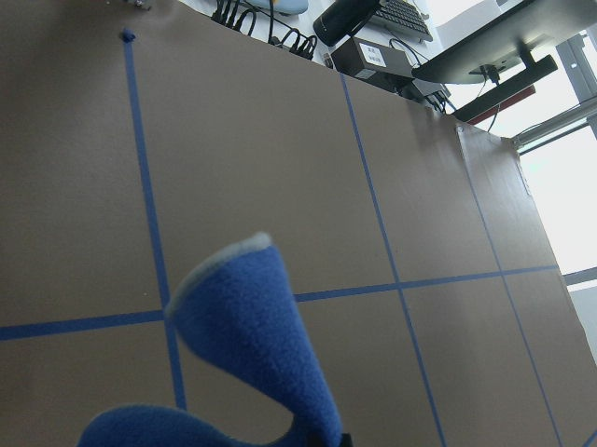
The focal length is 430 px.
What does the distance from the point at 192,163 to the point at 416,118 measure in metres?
0.603

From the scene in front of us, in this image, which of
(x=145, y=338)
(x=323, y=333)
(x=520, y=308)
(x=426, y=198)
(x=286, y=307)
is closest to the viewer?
(x=286, y=307)

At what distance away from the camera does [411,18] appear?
1.324 metres

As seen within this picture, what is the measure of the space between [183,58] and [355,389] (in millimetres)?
478

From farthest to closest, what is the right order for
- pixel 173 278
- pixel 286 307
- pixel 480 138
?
pixel 480 138 → pixel 173 278 → pixel 286 307

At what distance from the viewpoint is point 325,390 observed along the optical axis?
0.157 m

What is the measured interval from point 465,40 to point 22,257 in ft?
2.755

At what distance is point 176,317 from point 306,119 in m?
0.564

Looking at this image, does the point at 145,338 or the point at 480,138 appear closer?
the point at 145,338

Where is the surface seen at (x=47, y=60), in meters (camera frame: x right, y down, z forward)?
(-0.250, -0.164, 0.429)

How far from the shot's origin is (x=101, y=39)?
47.9 cm

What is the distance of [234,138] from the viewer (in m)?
0.564

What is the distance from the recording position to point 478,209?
1001 mm

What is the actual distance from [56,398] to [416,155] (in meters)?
0.752

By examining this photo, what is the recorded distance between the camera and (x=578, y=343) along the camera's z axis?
3.735ft

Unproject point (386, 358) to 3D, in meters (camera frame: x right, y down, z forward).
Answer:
(0.124, 0.188, 0.616)

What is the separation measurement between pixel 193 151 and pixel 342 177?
265 millimetres

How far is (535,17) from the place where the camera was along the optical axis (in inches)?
33.04

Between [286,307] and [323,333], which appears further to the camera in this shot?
[323,333]

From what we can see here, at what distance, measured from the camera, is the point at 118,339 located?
386 millimetres

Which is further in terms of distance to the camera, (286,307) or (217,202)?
(217,202)

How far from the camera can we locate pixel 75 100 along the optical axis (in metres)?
0.436

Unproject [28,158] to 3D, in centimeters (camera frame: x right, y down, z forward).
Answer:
(-24.2, -6.0, 38.7)
